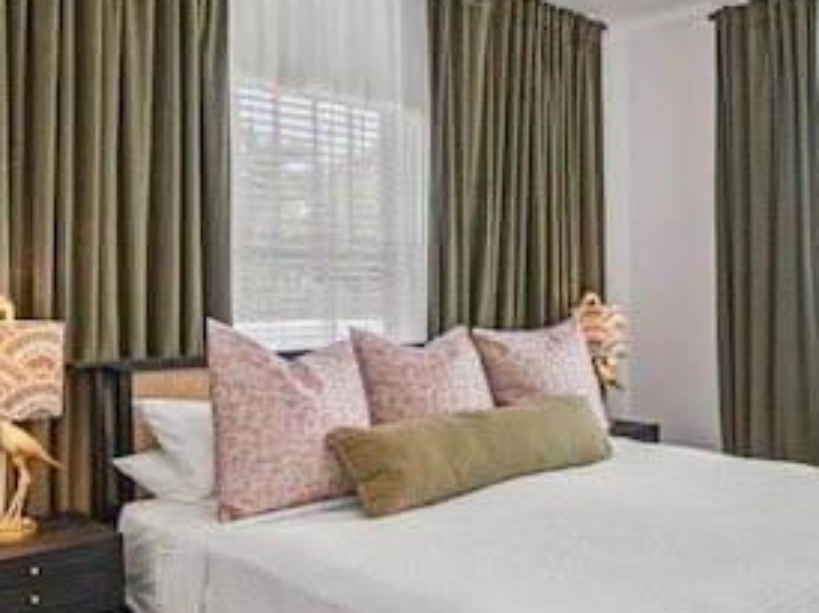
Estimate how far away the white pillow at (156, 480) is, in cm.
262.7
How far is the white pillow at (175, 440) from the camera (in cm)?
259.8
